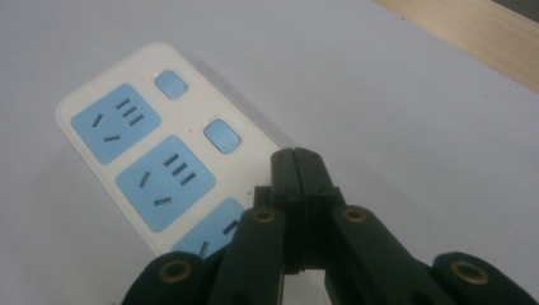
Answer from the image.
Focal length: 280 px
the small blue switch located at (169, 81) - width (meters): 0.01
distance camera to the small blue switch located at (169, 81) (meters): 0.15
